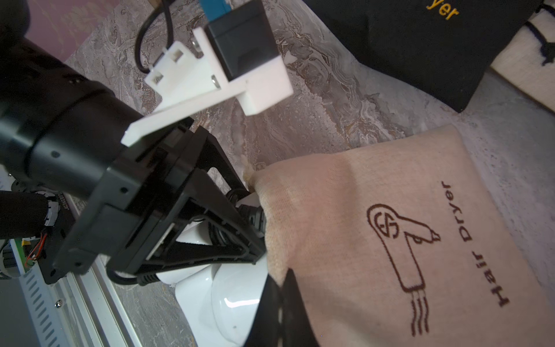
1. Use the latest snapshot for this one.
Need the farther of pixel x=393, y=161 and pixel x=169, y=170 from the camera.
pixel x=393, y=161
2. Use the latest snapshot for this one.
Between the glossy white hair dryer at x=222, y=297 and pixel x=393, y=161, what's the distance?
7.2 inches
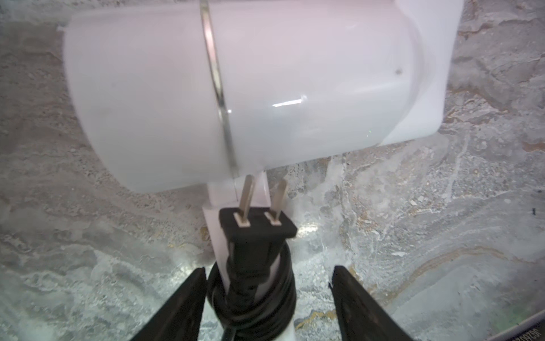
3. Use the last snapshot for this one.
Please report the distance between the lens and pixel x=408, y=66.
2.9 inches
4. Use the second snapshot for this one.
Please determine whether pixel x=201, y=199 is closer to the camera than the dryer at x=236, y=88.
nope
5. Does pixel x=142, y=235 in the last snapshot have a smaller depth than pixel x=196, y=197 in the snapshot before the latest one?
nope
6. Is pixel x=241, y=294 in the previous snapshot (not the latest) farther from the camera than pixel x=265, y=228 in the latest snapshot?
yep
